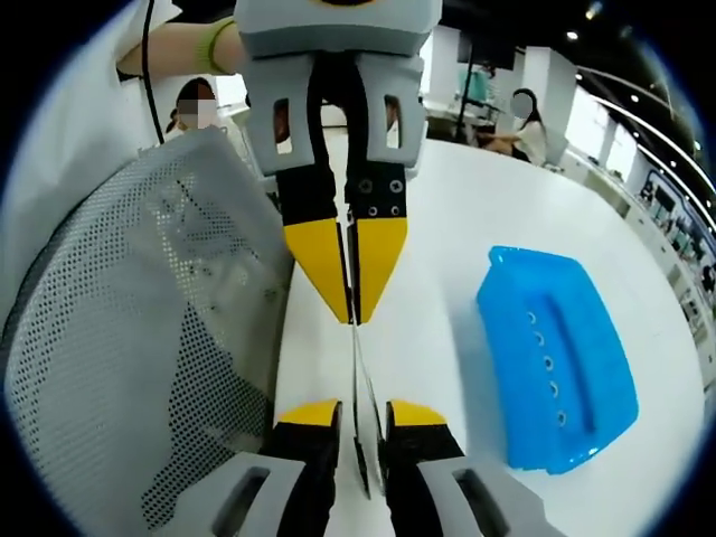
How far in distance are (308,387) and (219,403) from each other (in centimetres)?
6.8

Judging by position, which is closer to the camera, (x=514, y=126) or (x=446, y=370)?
(x=446, y=370)

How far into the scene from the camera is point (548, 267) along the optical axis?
168mm

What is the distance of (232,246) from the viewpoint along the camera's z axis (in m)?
0.170

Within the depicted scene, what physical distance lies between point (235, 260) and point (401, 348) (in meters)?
0.147

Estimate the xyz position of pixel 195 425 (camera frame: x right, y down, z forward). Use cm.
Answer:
(-10.7, 9.0, 10.4)

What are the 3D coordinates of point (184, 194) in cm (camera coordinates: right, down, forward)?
(-13.4, -7.0, 13.2)

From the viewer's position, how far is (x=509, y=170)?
46.6 centimetres

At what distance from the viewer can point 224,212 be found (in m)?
0.165

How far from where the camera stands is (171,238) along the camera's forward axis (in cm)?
12.3

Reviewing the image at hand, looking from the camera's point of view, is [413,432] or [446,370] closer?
[413,432]

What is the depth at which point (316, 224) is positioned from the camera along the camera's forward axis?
0.286 feet

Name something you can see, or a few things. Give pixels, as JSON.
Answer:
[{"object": "container", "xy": [582, 336]}]

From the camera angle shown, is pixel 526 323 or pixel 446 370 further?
pixel 446 370

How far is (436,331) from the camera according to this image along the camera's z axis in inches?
6.85

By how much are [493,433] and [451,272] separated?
0.149m

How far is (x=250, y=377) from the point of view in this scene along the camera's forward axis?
0.155 metres

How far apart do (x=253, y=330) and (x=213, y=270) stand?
0.186ft
